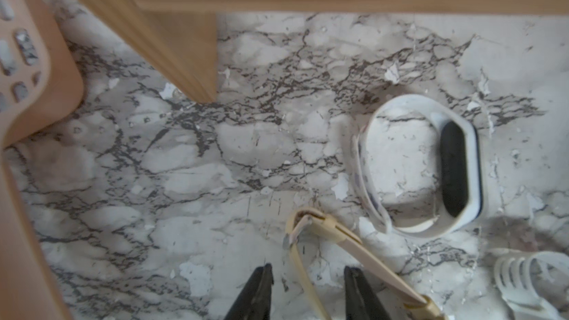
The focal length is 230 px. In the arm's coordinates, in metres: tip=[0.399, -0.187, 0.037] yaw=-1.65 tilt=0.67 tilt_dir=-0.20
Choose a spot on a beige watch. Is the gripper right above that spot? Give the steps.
Beige watch: pixel (330, 233)
Where the gripper would land: (302, 262)
Offset right in the image ≈ 0.013 m
Offset up in the image ≈ 0.013 m
Image right, in the arm's axes = (cos(yaw), sin(yaw)) = (cos(-1.65), sin(-1.65)) = (-0.079, -0.997)
Image up, in the arm's axes = (-sin(yaw), cos(yaw)) = (0.997, -0.079)
Move = offset right × image right + offset up × image up = 0.013 × (-0.079, -0.997) + 0.013 × (0.997, -0.079) = (0.012, -0.014) m
New position = tip + move = (0.399, -0.187) + (0.012, -0.014) = (0.411, -0.201) m
Length of the move = √(0.012² + (-0.014)²) = 0.018 m
Lined up (within 0.02 m)? 0.018 < 0.02, so yes
